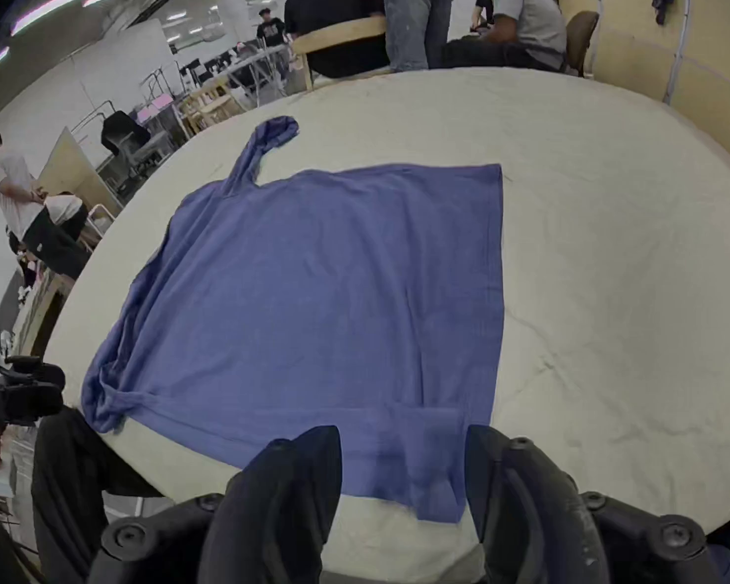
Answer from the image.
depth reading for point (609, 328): 0.164 meters
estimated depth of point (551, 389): 0.157 meters
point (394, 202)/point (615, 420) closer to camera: point (615, 420)
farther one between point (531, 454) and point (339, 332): point (339, 332)
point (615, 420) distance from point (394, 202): 0.299 meters
